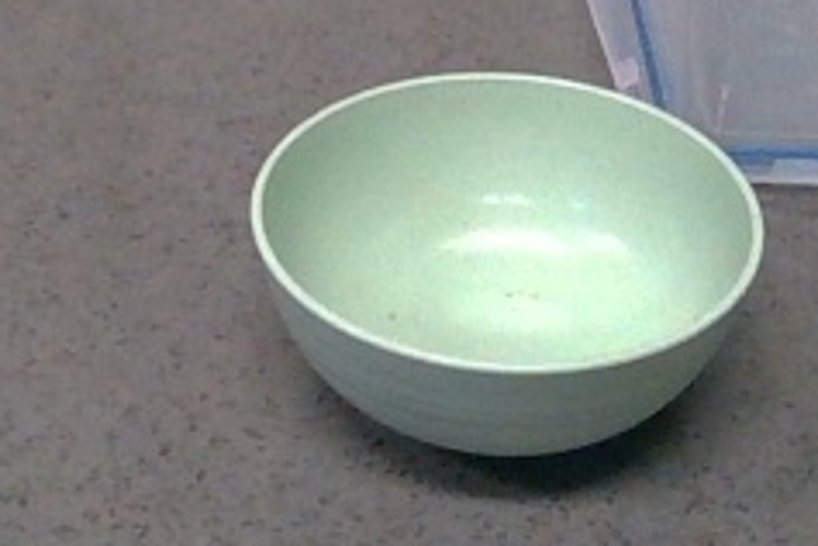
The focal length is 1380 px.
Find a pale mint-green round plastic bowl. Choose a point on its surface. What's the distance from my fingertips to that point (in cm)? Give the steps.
Where the fingertips would meet: pixel (482, 430), depth ~ 10.0 cm
Pale mint-green round plastic bowl: pixel (505, 257), depth ~ 43.3 cm
Ahead = object depth - fingertip depth = 43.3 - 10.0 = 33.3 cm
Right of the fingertips ~ 3.3 cm
Down from the fingertips ~ 2.0 cm
Straight-line distance = sqrt(ahead**2 + right**2 + down**2) = sqrt(33.3**2 + 3.3**2 + 2.0**2) = 33.5 cm
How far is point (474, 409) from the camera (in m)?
0.335
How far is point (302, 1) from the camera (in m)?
0.632
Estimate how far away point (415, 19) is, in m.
0.618
